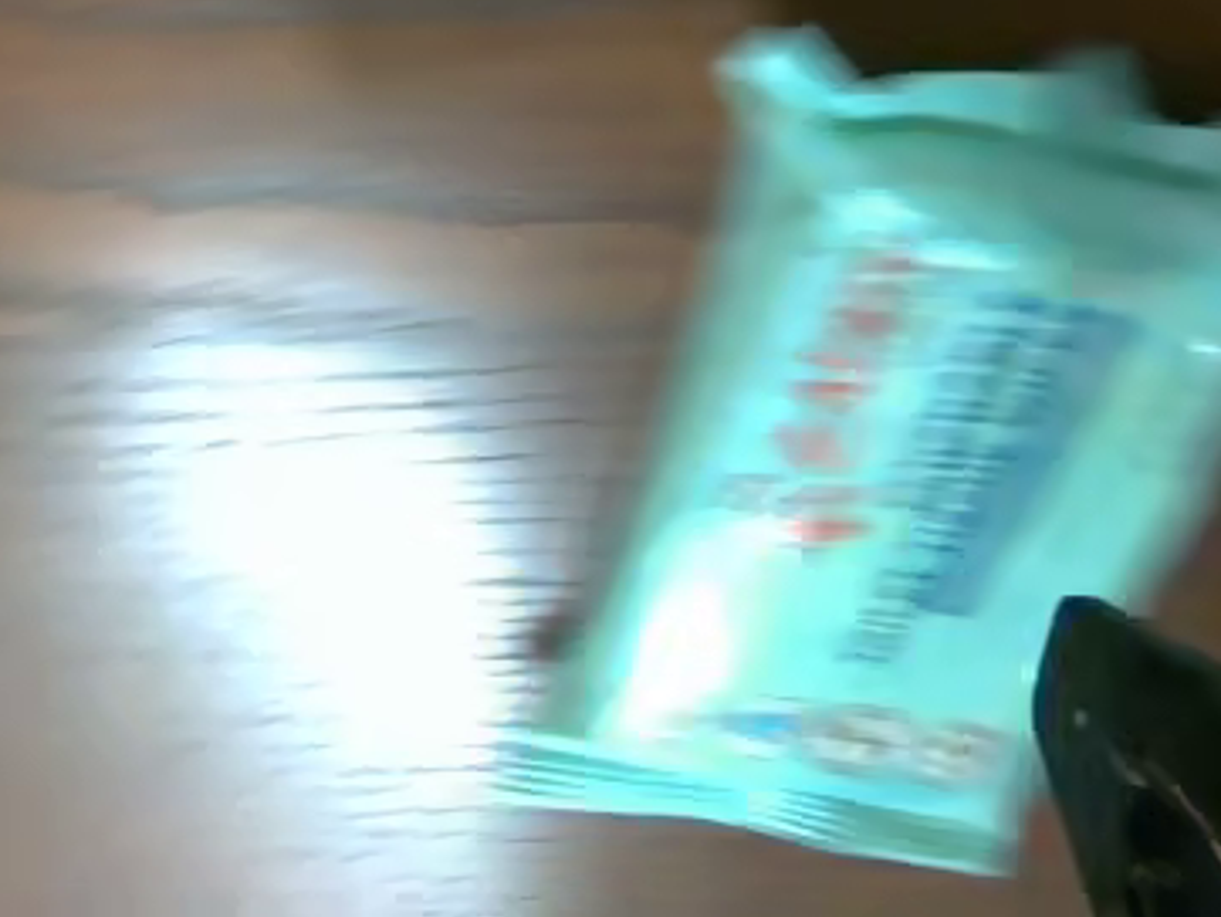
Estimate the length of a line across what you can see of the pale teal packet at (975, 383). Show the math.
Actual size ≈ 12.9 cm
Edge pixels: (830, 846), (1077, 62)
Size in pixels = √((1077 − 830)² + (846 − 62)²) = 822 px
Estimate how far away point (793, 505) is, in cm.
15.4
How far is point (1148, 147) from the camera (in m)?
0.14
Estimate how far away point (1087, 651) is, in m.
0.09
